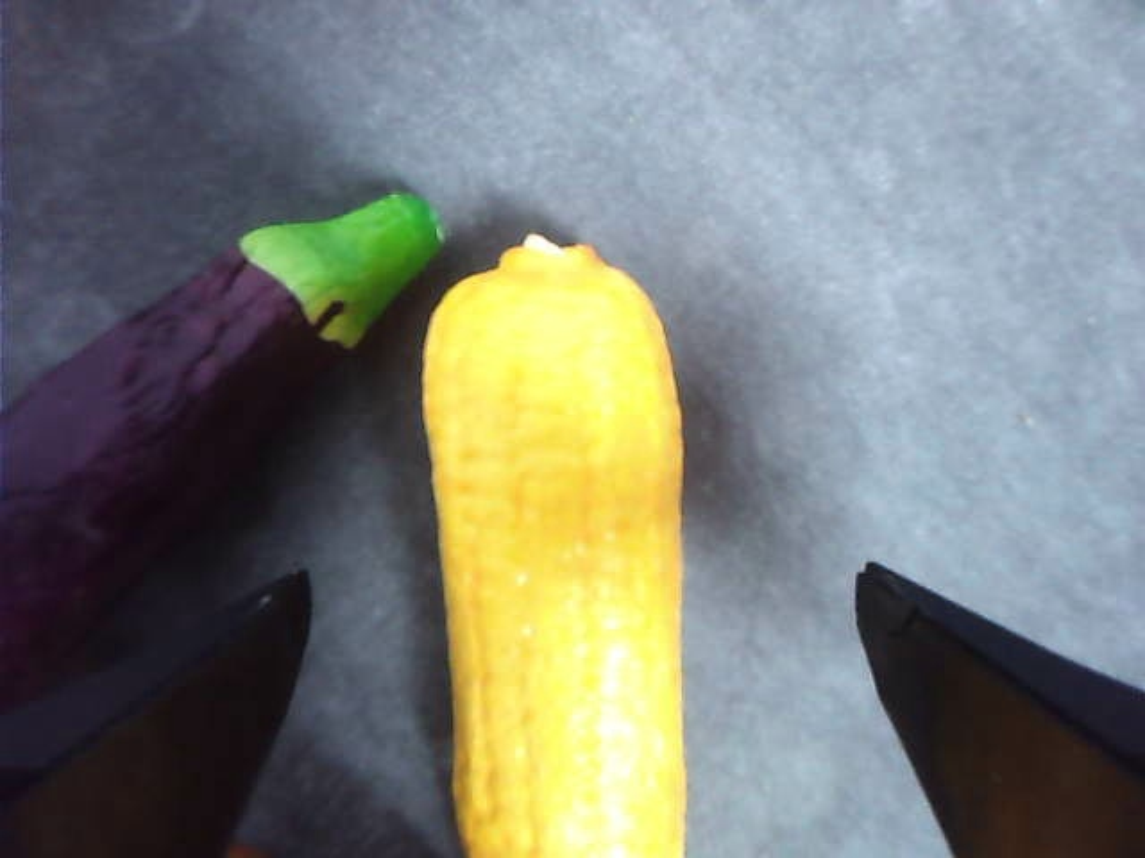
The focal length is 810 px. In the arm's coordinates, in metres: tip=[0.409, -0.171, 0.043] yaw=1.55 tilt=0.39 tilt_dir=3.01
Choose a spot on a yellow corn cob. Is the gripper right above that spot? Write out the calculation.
Yellow corn cob: at (559, 555)
Going straight down, the gripper lands at: (585, 594)
Error right in the picture: about -0.005 m
Error up in the picture: about 0.008 m
Picture right, in the arm's axes = (cos(yaw), sin(yaw)) = (cos(1.55), sin(1.55)) = (0.021, 1.000)
Picture up, in the arm's axes = (-sin(yaw), cos(yaw)) = (-1.000, 0.021)
Move = error right * picture right + error up * picture up = -0.005 * (0.021, 1.000) + 0.008 * (-1.000, 0.021) = (-0.008, -0.005) m
New position = tip + move = (0.409, -0.171) + (-0.008, -0.005) = (0.401, -0.176) m
Length of the move = sqrt((-0.008)^2 + (-0.005)^2) = 0.009 m
Lined up (within 0.02 m)? 0.009 < 0.02, so yes
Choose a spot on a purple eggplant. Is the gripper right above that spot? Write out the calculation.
Purple eggplant: at (161, 413)
Going straight down, the gripper lands at: (585, 594)
Error right in the picture: about -0.069 m
Error up in the picture: about 0.031 m
Picture right, in the arm's axes = (cos(yaw), sin(yaw)) = (cos(1.55), sin(1.55)) = (0.021, 1.000)
Picture up, in the arm's axes = (-sin(yaw), cos(yaw)) = (-1.000, 0.021)
Move = error right * picture right + error up * picture up = -0.069 * (0.021, 1.000) + 0.031 * (-1.000, 0.021) = (-0.032, -0.068) m
New position = tip + move = (0.409, -0.171) + (-0.032, -0.068) = (0.377, -0.239) m
Length of the move = sqrt((-0.032)^2 + (-0.068)^2) = 0.075 m
Lined up (within 0.02 m)? 0.075 >= 0.02, so no
